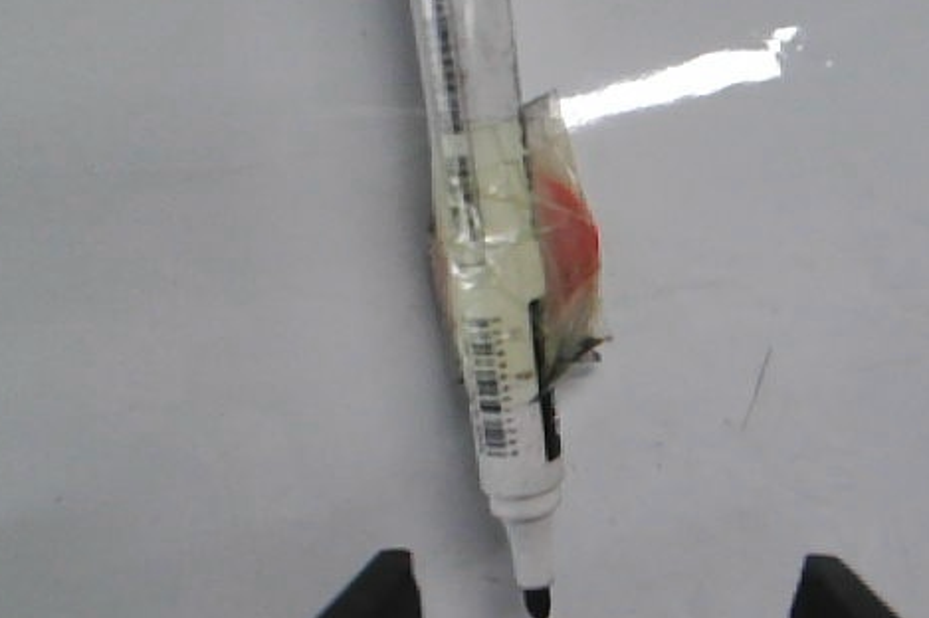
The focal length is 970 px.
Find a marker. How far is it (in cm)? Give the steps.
Position in the image: (482, 205)
Opposite edges: (441, 268), (541, 256)
Size in pixels = sqrt((541 - 441)^2 + (268 - 256)^2) = 101 px
True size ≈ 1.6 cm
Depth = focal length * true size / size in pixels = 970 * 1.6 / 101 = 15.4 cm
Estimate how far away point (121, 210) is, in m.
0.168
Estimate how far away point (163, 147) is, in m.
0.168
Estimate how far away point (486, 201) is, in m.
0.153
